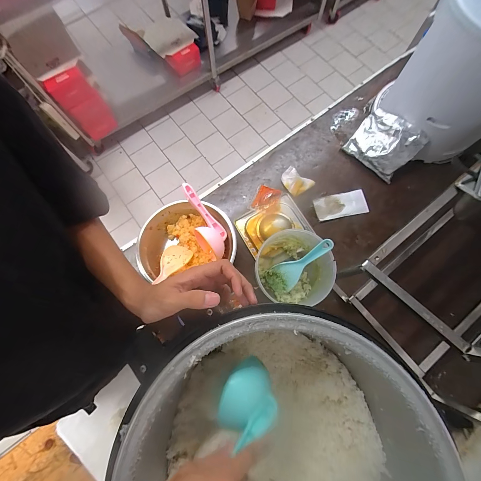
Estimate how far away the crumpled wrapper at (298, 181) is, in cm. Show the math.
Edges: (284, 171), (309, 188)
Real size ~ 8.7 cm
Size in the image = sqrt((309 - 284)**2 + (188 - 171)**2) = 30 px
Focal length ~ 240 px
Depth = focal length * real size / size in the image = 240 * 8.7 / 30 = 69.6 cm
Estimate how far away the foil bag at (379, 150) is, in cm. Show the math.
Edges: (362, 121), (411, 159)
Real size ~ 17.0 cm
Size in the image = sqrt((411 - 362)**2 + (159 - 121)**2) = 62 px
Depth = focal length * real size / size in the image = 240 * 17.0 / 62 = 65.8 cm
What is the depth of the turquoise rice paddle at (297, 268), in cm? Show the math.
Edges: (280, 279), (334, 243)
Real size ~ 14.7 cm
Size in the image = sqrt((334 - 280)**2 + (279 - 243)**2) = 65 px
Depth = focal length * real size / size in the image = 240 * 14.7 / 65 = 54.3 cm
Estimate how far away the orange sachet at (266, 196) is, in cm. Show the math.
Edges: (266, 186), (258, 210)
Real size ~ 7.3 cm
Size in the image = sqrt((266 - 258)**2 + (210 - 186)**2) = 25 px
Depth = focal length * real size / size in the image = 240 * 7.3 / 25 = 70.1 cm
